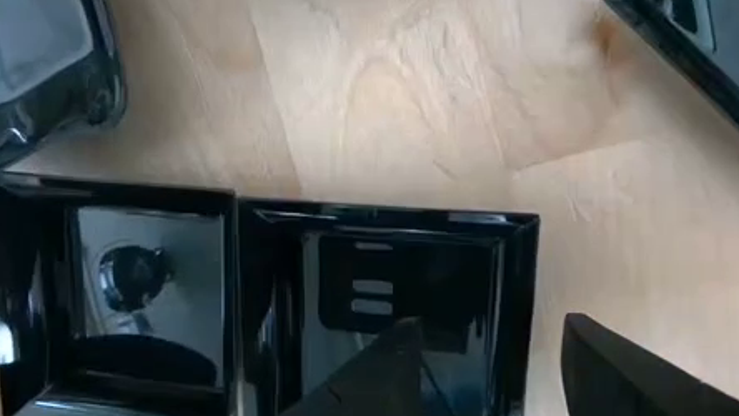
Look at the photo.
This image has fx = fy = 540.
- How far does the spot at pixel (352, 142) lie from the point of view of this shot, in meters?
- 0.129 meters
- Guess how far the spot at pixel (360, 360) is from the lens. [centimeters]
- 8.2 centimeters
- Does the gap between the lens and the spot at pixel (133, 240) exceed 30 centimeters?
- No
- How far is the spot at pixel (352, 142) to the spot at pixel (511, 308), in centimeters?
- 5.3 centimeters
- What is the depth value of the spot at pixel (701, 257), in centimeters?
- 10.9 centimeters
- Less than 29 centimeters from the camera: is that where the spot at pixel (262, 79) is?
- Yes
